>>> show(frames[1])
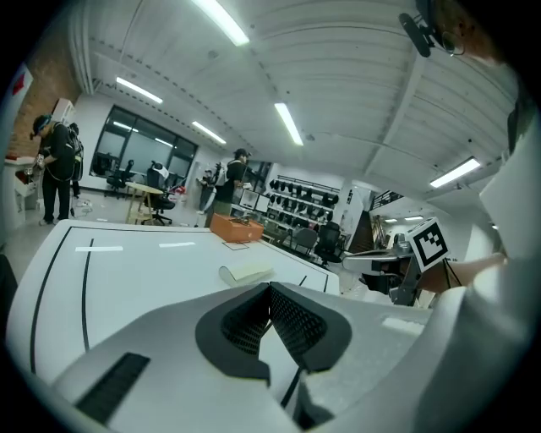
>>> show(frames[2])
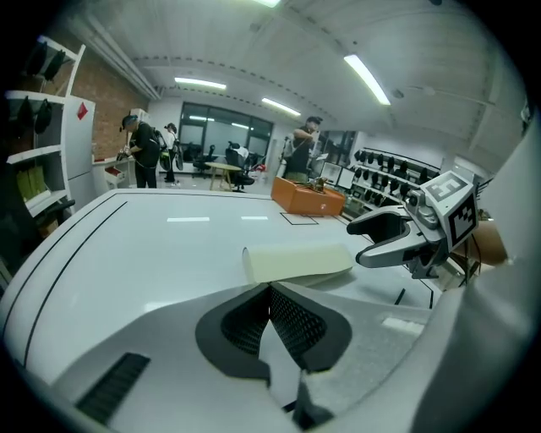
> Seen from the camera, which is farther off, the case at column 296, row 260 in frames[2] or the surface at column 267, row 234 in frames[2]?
The surface at column 267, row 234 in frames[2] is the farther one.
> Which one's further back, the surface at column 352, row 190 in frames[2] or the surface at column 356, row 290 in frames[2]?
Looks like the surface at column 352, row 190 in frames[2].
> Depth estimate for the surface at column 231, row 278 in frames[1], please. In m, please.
I'd estimate 0.26 meters.
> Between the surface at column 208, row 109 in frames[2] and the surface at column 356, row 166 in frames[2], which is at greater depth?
The surface at column 208, row 109 in frames[2] is deeper.
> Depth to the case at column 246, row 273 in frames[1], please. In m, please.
0.28 meters from the camera.
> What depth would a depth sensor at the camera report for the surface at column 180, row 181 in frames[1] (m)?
Around 4.38 meters.
